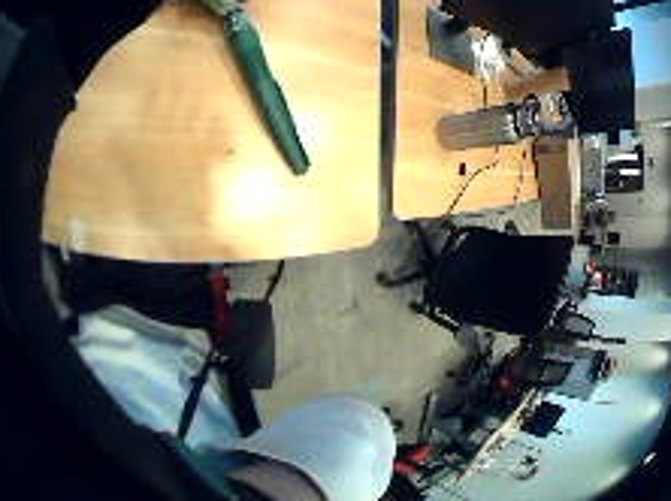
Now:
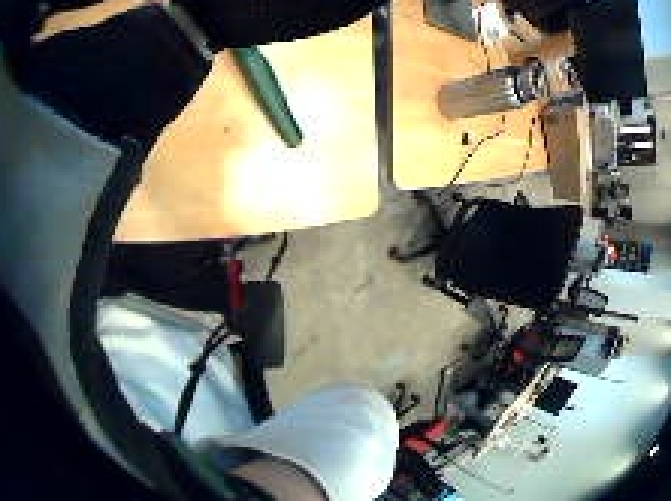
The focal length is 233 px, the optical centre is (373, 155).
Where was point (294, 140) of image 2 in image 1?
[301, 167]
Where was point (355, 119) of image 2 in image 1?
[360, 148]
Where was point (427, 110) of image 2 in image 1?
[427, 141]
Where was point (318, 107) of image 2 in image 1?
[325, 135]
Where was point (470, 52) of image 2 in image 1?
[468, 85]
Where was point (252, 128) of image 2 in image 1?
[259, 154]
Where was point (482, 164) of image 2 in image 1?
[477, 194]
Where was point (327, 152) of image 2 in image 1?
[331, 180]
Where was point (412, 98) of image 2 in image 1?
[413, 129]
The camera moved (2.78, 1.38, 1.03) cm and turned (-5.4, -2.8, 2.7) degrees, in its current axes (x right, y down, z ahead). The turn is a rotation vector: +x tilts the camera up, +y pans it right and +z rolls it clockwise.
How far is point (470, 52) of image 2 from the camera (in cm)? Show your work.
Same point in image 1: (468, 85)
Lens distortion: too large to triangulate
Depth by eye ≈ 59.5 cm
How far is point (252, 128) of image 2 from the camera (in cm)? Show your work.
Same point in image 1: (259, 154)
Lens distortion: too large to triangulate
Depth by eye ≈ 34.2 cm
